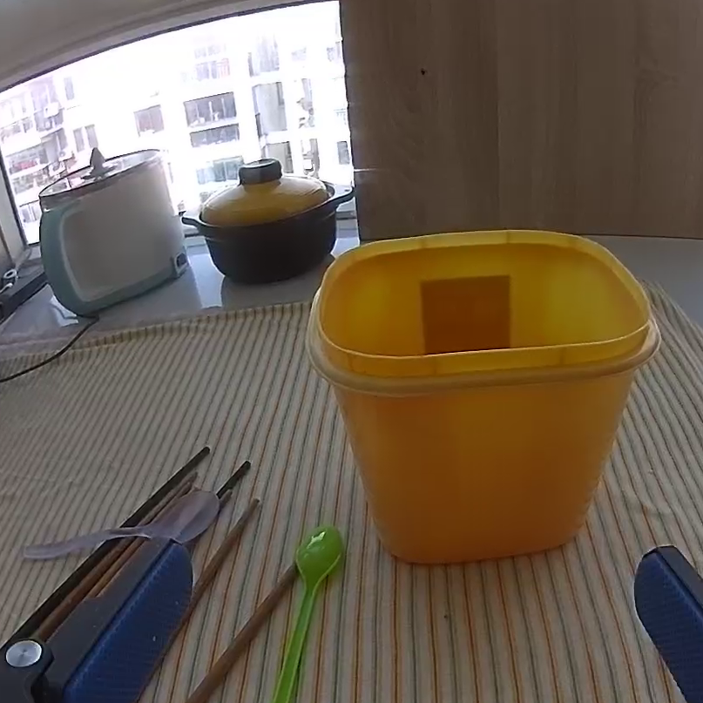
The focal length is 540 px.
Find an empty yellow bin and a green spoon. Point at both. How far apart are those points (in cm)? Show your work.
Empty yellow bin: at (480, 391), depth ≈ 18.7 cm
Green spoon: at (288, 661), depth ≈ 23.2 cm
Offset in the image plane ≈ 15.8 cm
Depth offset = 23.2 − 18.7 = 4.5 cm
Total distance = √(offset in the image plane² + depth offset²) = √(15.8² + 4.5²) = 16.4 cm
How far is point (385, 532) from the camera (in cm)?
26.8
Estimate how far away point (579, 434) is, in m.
0.21
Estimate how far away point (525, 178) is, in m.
0.60
